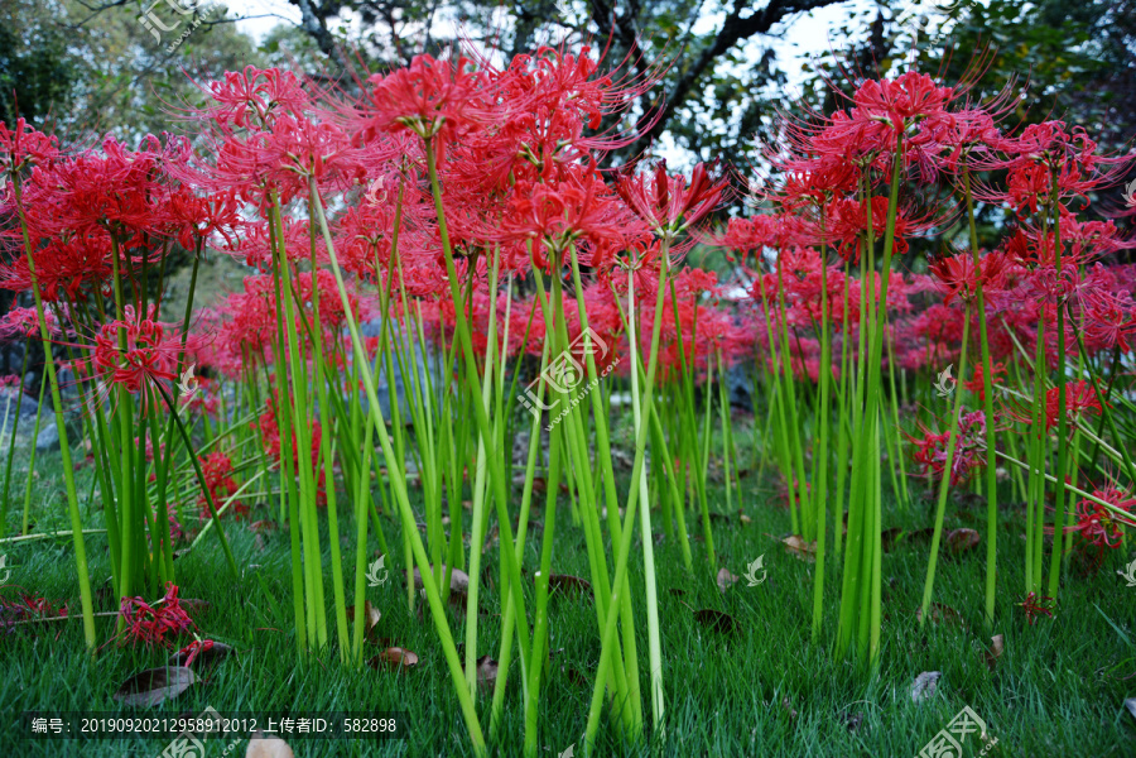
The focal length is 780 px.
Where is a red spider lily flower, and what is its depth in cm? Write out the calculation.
Position in the image: (427, 100)
Endpoints: (360, 110), (492, 90)
Size in the image = √((492 - 360)² + (110 - 90)²) = 134 px
Real size ≈ 10.8 cm
Depth = focal length × real size / size in the image = 780 × 10.8 / 134 = 62.9 cm
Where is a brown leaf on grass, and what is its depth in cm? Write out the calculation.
Position in the image: (155, 686)
Endpoints: (115, 697), (193, 675)
Size in the image = √((193 - 115)² + (697 - 675)²) = 81 px
Real size ≈ 7.8 cm
Depth = focal length × real size / size in the image = 780 × 7.8 / 81 = 75.1 cm
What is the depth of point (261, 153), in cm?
71.5
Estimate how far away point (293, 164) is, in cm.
72.1
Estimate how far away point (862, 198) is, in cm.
90.2
